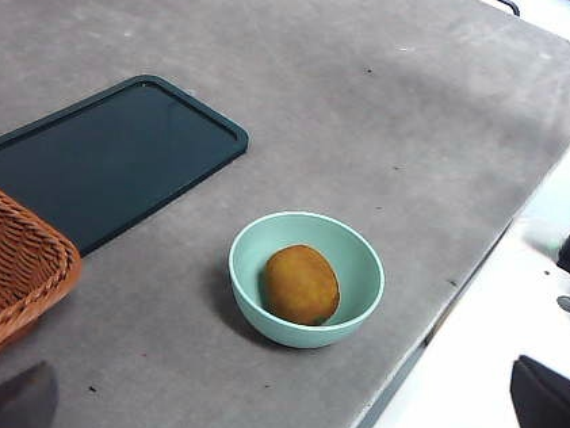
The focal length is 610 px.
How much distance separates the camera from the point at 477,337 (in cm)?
51.1

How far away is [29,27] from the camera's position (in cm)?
74.2

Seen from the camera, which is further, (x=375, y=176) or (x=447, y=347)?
(x=375, y=176)

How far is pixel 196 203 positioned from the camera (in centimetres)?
57.4

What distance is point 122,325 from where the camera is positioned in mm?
465

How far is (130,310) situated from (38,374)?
1.216 ft

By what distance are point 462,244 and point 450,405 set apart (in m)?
0.183

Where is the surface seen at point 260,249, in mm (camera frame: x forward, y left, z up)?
(500, 20, -29)

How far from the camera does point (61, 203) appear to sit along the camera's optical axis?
54.1 centimetres

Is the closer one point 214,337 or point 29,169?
point 214,337

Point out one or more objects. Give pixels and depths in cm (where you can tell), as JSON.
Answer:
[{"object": "bowl", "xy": [249, 295]}, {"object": "dark flat rectangular plate", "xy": [102, 153], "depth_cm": 59.8}, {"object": "golden fruit", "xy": [301, 285], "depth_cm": 46.6}, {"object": "desk", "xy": [385, 79], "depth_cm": 79.7}]

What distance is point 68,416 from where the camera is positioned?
0.406 metres

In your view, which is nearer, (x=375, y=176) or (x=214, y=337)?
(x=214, y=337)

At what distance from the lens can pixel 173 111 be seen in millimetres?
665

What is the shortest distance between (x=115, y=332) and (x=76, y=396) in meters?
0.056

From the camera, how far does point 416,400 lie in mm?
459

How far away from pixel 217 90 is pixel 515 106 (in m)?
0.388

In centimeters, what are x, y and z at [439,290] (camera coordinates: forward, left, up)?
(54.6, -13.7, -6.8)
